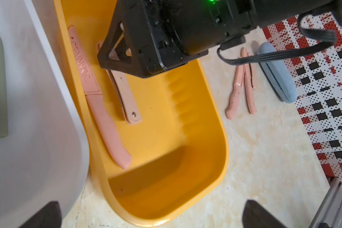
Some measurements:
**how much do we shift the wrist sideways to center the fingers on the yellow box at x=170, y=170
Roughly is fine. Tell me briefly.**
That's 0.03 metres right.

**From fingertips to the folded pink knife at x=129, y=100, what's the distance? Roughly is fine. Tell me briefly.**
That's about 0.15 metres.

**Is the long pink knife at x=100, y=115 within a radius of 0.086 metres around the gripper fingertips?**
no

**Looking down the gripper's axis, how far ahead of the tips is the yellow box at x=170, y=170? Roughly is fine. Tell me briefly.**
I'd say 0.12 metres.

